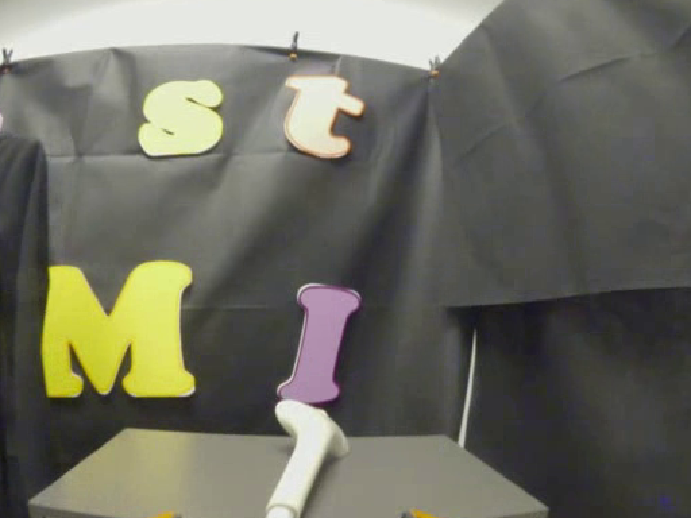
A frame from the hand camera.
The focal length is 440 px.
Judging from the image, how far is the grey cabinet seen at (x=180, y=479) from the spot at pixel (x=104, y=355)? Roughly 0.46m.
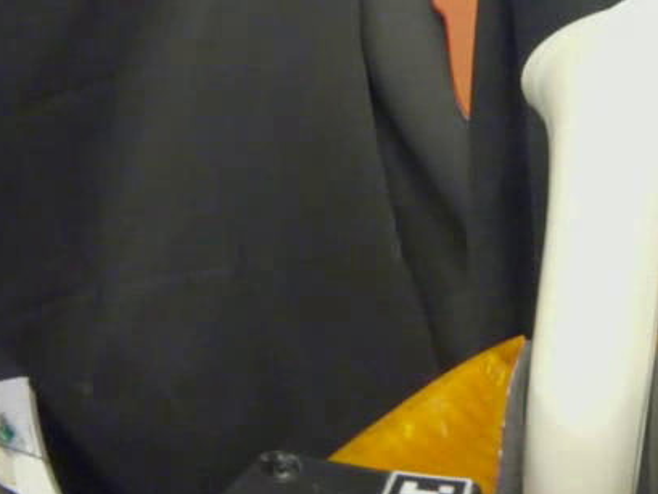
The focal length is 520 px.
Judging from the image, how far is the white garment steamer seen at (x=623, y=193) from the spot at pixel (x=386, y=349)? Roughly 1.03m.
